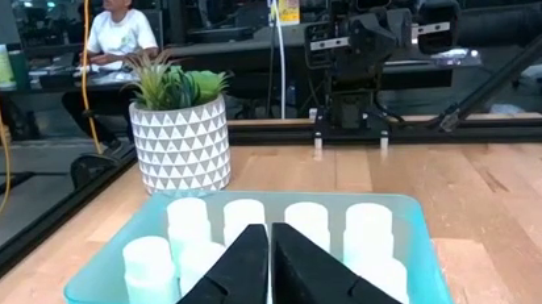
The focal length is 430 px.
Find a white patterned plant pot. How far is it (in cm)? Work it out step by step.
Position in the image: (182, 145)
Edges: (136, 149), (228, 142)
Size in pixels = √((228 − 136)² + (149 − 142)²) = 92 px
True size ≈ 12.4 cm
Distance = focal length × true size ÷ size in pixels = 430 × 12.4 ÷ 92 = 58.0 cm
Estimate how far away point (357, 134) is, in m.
0.708
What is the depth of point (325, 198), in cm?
39.7
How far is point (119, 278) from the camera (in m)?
0.344
